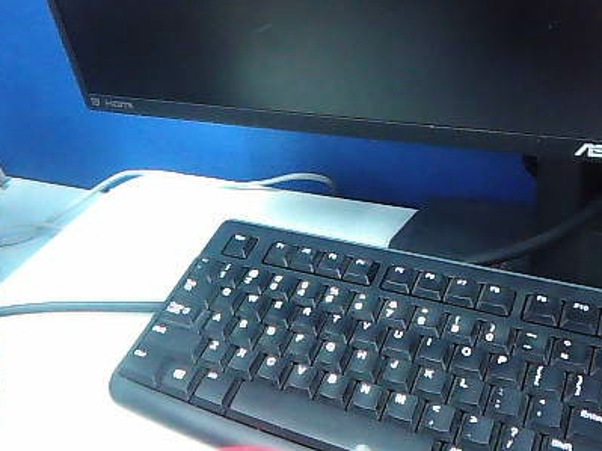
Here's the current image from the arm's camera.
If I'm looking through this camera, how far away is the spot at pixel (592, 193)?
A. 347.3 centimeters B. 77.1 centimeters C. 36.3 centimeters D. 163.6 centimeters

C. 36.3 centimeters

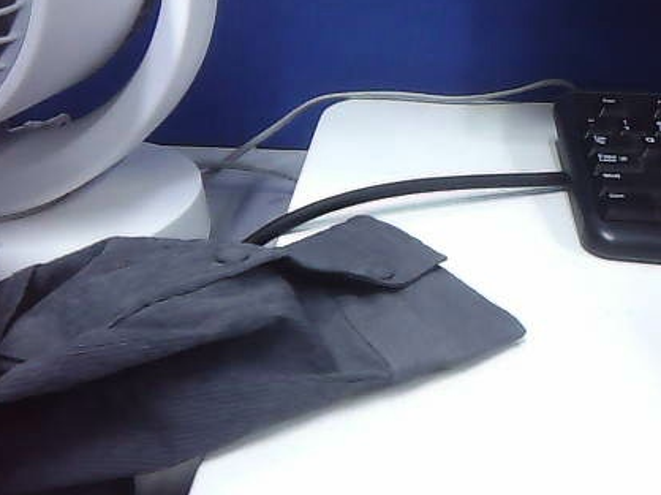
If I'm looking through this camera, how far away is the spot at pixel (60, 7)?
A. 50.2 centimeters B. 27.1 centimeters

B. 27.1 centimeters

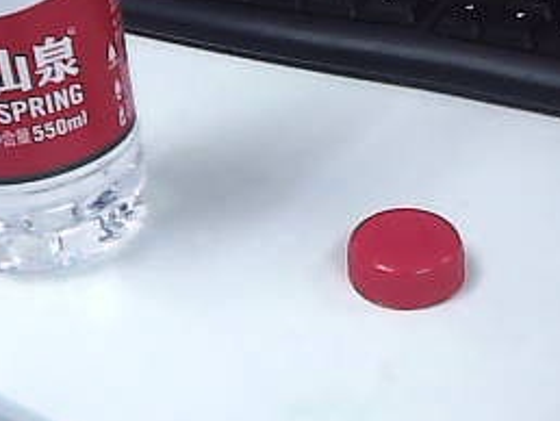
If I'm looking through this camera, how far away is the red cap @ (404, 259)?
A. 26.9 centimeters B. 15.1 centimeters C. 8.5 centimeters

A. 26.9 centimeters

